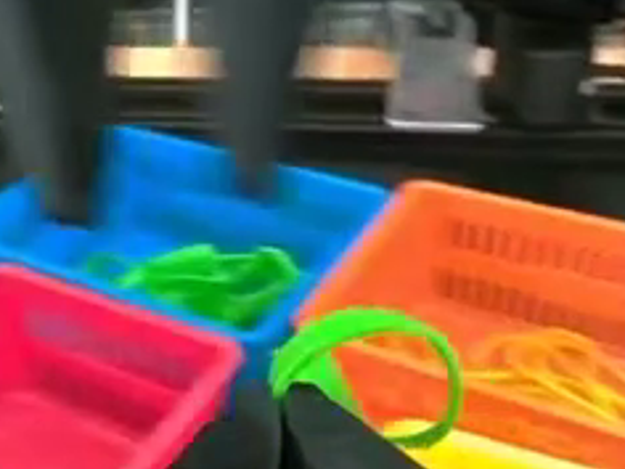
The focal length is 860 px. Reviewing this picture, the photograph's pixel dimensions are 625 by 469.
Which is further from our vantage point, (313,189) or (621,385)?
(313,189)

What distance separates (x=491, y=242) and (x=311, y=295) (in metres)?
0.095

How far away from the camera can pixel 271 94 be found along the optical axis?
11.5 centimetres

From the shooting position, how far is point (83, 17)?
0.460 ft

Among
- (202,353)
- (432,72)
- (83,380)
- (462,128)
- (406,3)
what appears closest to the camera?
(202,353)

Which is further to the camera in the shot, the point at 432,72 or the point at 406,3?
the point at 406,3

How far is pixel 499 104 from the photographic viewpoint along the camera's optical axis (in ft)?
1.690

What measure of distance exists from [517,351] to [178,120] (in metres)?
0.267

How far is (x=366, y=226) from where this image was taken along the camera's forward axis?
35.3 centimetres

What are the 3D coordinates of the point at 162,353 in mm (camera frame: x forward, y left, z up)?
(293, 52, -41)

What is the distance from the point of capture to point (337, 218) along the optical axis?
1.238 feet

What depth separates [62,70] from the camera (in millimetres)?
129

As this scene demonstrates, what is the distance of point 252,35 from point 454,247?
269 millimetres

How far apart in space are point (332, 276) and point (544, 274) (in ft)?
0.314

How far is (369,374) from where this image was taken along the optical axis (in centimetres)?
27.2

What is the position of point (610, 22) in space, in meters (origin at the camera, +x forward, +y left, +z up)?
(0.466, -0.150, 0.108)

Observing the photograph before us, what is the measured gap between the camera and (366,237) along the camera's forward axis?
13.33 inches

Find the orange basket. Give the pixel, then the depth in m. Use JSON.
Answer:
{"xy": [591, 327], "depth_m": 0.358}

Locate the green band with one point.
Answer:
(366, 374)
